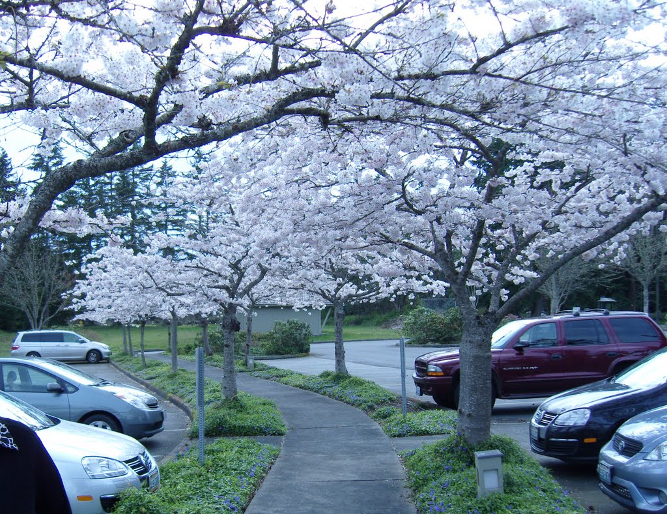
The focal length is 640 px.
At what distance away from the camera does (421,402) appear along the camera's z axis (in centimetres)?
1299

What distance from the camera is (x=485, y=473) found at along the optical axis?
5.79 meters

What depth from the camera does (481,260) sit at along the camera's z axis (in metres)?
11.8

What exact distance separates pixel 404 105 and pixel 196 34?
79.2 inches

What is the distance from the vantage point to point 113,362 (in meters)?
30.9

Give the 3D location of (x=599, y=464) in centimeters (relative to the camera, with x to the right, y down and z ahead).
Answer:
(255, 199, 617)

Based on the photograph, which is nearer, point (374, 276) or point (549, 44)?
point (549, 44)

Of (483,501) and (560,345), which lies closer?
(483,501)

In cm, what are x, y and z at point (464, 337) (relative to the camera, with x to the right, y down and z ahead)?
(149, 91, 731)

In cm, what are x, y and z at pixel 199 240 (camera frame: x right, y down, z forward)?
(-248, -30, 1189)

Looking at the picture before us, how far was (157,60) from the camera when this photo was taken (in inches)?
216

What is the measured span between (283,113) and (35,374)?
7.05m

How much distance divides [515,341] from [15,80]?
9318mm

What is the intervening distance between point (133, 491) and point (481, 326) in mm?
3968

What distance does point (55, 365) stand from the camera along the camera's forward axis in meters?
10.7

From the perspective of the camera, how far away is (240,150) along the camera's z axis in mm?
9258

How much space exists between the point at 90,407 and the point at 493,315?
643 centimetres

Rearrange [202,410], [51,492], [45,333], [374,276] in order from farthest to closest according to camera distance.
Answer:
1. [45,333]
2. [374,276]
3. [202,410]
4. [51,492]

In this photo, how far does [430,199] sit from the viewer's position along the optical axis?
7902 millimetres

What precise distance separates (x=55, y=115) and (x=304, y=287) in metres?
9.47

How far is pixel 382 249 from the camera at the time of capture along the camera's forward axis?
370 inches

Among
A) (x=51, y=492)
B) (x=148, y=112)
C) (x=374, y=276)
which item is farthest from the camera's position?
(x=374, y=276)

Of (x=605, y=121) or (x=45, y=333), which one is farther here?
(x=45, y=333)
